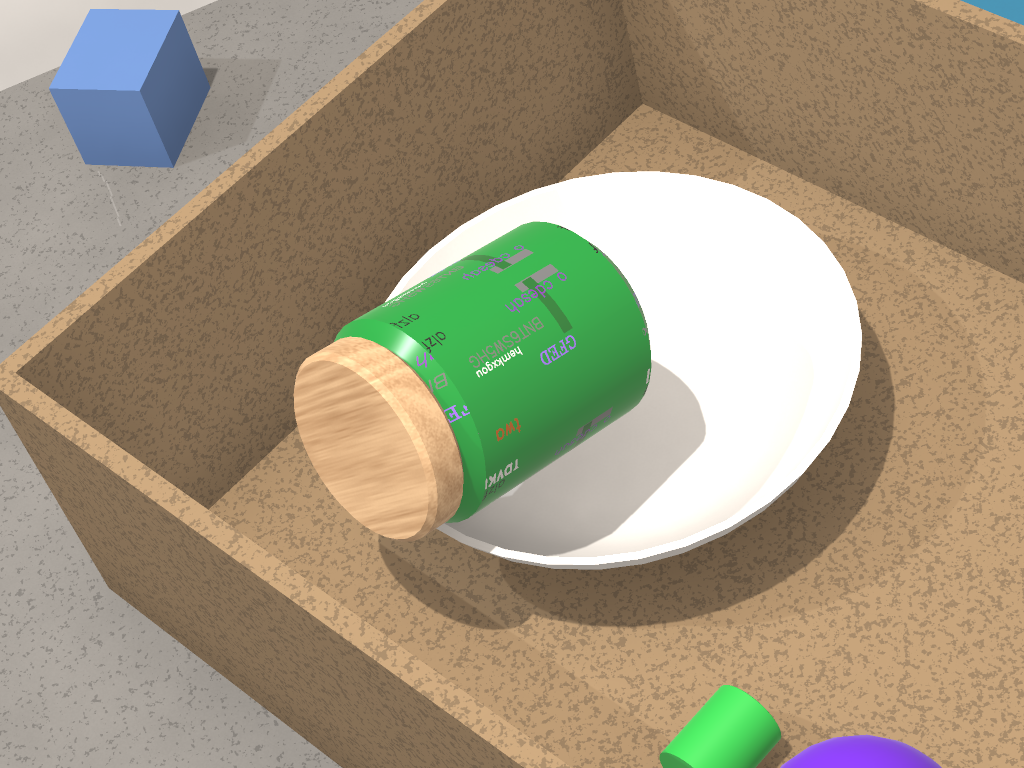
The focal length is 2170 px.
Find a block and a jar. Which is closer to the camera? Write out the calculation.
Block: pixel (130, 87), depth ≈ 89.3 cm
Jar: pixel (473, 380), depth ≈ 67.1 cm
Comparison: 67.1 < 89.3
Closer to the camera: jar
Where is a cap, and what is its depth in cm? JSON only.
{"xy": [724, 734], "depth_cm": 66.7}
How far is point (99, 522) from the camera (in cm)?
72.2
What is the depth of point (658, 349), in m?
0.797
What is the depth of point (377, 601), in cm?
75.5
